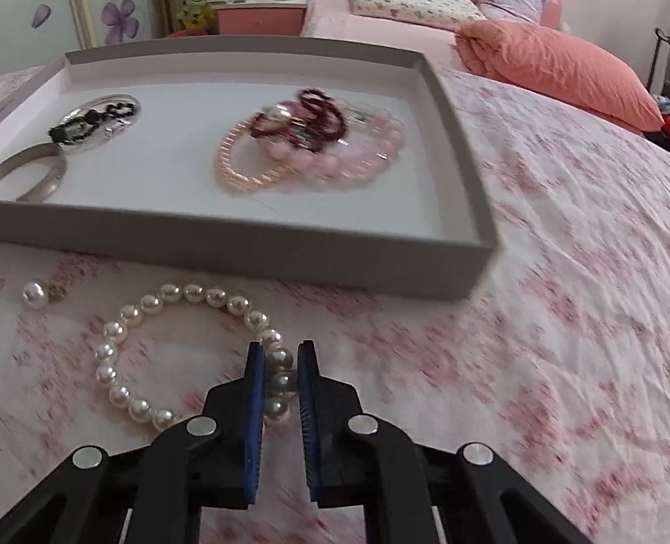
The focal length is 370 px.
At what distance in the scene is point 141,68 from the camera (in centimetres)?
25.4

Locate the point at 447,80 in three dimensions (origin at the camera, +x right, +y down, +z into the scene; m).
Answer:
(0.109, -0.174, 0.303)

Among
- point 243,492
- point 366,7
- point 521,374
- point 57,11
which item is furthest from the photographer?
point 366,7

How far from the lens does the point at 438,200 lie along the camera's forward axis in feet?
0.61

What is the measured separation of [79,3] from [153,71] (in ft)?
4.65

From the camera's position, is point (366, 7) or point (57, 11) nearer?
point (57, 11)

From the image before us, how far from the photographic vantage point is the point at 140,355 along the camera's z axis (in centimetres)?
12.3

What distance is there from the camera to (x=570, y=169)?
0.780 feet

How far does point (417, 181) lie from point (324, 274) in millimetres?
90

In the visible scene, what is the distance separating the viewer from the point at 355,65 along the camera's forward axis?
10.23 inches

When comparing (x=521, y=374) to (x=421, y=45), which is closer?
(x=521, y=374)

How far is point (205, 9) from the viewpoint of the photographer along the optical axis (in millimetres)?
1544

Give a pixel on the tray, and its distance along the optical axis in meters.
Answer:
[222, 255], 0.136 meters

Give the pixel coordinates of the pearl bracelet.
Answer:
(137, 346)

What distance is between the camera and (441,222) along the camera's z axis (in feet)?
0.59

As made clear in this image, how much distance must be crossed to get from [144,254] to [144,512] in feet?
0.38

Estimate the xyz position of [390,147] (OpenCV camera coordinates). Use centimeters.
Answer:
(3.2, -6.9, 19.9)

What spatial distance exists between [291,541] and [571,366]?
0.13 metres

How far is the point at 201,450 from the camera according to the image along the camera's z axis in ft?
0.22
